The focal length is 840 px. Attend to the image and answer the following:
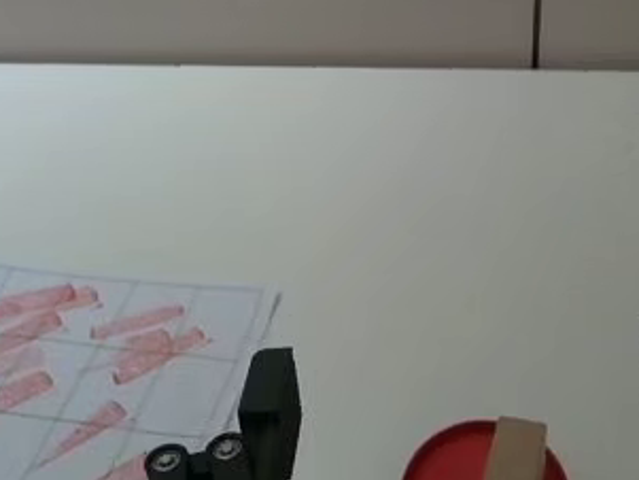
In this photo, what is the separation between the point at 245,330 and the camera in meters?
0.413

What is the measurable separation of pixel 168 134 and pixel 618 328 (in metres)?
0.284

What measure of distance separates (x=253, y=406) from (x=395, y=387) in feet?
0.737

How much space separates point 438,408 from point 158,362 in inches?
5.14

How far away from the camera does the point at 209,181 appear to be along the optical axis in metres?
0.482

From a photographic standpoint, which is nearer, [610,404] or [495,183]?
[610,404]

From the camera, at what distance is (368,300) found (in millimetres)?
415

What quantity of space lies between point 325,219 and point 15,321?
15.7 centimetres

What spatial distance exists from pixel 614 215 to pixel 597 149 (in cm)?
5.2

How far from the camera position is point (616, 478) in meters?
0.344

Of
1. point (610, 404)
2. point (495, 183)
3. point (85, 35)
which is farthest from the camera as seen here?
point (85, 35)

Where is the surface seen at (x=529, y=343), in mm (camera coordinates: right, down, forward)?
(98, 48, 387)

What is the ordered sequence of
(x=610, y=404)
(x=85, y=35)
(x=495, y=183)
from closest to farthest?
(x=610, y=404) → (x=495, y=183) → (x=85, y=35)

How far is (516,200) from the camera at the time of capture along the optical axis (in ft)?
1.464

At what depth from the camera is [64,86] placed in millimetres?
564

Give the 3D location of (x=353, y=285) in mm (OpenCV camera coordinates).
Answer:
(18, 22, 422)

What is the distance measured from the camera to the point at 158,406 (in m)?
0.391

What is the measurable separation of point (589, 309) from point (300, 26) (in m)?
0.272

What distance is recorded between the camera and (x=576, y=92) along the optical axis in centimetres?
50.3

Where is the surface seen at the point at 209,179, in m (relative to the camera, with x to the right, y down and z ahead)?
(-0.060, -0.035, 0.484)

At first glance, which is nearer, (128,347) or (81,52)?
(128,347)

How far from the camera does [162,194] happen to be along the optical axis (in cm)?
48.0

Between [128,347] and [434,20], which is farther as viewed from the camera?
[434,20]
